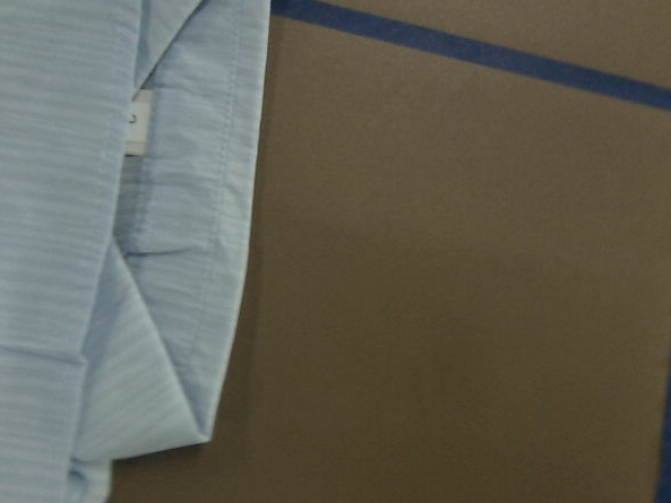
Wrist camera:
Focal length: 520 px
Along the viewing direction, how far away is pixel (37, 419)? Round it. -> 18 centimeters
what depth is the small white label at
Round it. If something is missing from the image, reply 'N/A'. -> 19 centimeters
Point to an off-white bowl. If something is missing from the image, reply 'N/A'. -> N/A
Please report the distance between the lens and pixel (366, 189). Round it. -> 21 centimeters
